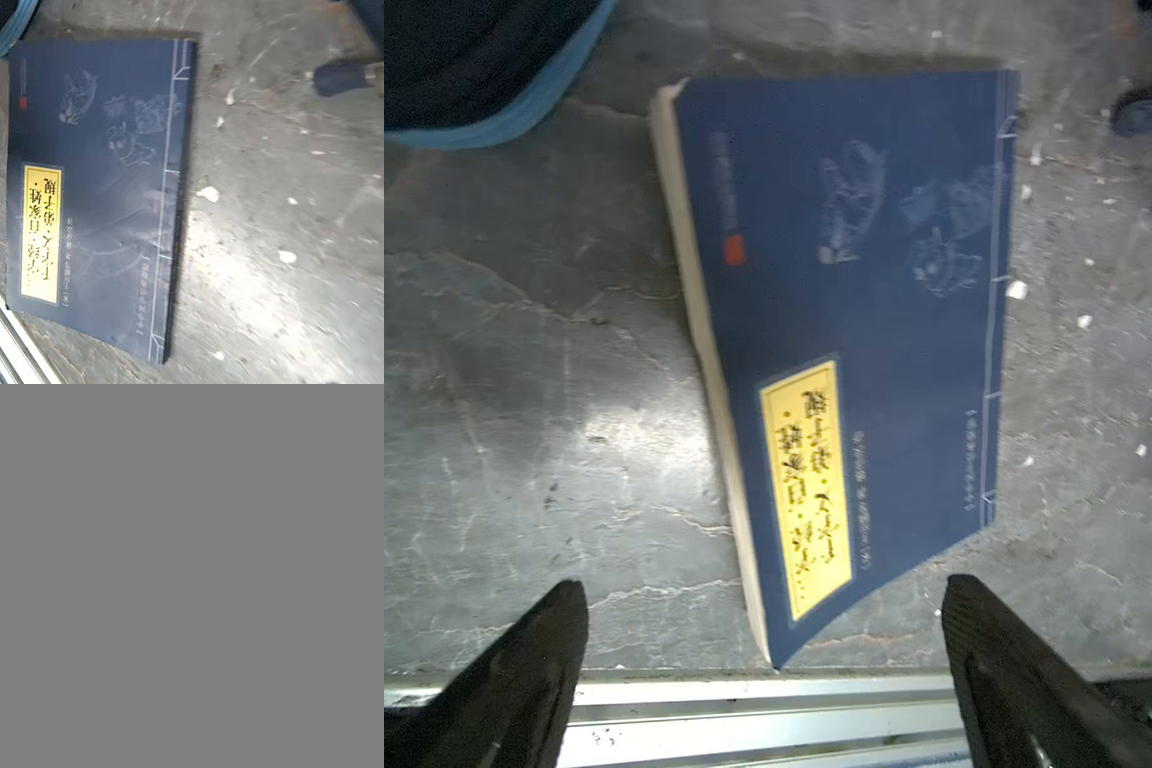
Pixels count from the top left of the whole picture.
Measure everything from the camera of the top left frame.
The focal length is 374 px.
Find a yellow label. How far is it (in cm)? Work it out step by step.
Position in the image: (43, 235)
Endpoints: (39, 298), (44, 167)
Span in the image = √((44 - 39)² + (298 - 167)²) = 131 px
Real span ≈ 8.9 cm
Depth = focal length × real span / span in the image = 374 × 8.9 / 131 = 25.4 cm
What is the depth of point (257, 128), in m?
0.200
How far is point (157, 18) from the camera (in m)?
0.225
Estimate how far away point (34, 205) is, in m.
0.264
